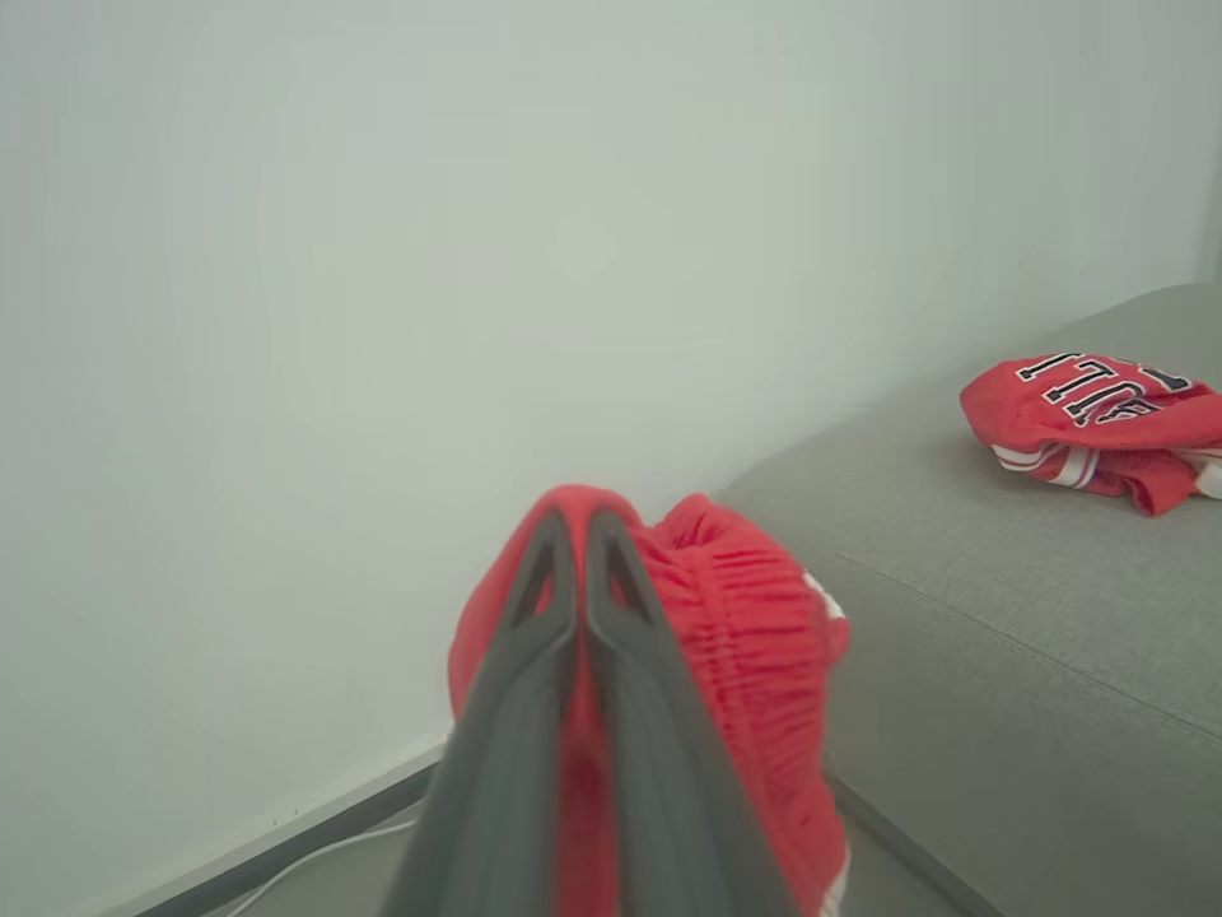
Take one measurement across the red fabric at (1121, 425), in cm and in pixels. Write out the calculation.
True size ≈ 10.6 cm
Edges: (1103, 493), (1138, 365)
Size in pixels = sqrt((1138 - 1103)^2 + (493 - 365)^2) = 133 px
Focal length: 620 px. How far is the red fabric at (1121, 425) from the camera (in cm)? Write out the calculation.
Distance = focal length * true size / size in pixels = 620 * 10.6 / 133 = 49.4 cm
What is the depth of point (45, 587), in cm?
50.2
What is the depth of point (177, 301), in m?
0.483
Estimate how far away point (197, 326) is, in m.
0.497
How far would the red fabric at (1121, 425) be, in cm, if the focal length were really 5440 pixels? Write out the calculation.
Distance = focal length * true size / size in pixels = 5440 * 10.6 / 133 = 433.6 cm
